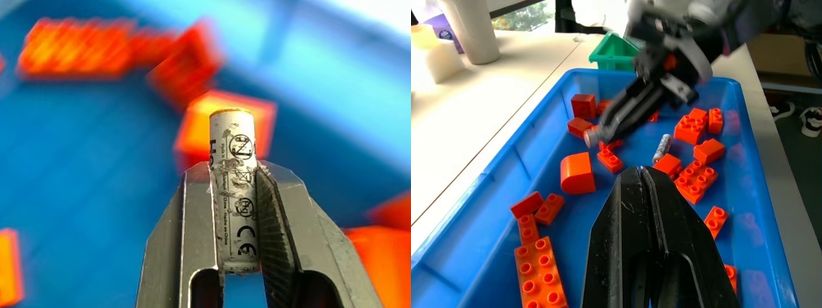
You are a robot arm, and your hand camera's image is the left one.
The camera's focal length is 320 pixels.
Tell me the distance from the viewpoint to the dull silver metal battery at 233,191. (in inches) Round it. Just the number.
4

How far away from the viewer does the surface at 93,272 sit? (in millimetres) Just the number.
137

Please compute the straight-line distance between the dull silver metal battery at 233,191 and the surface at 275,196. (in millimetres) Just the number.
17

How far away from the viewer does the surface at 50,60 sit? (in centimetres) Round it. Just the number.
17

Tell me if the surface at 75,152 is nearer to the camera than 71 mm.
no

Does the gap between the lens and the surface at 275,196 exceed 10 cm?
no

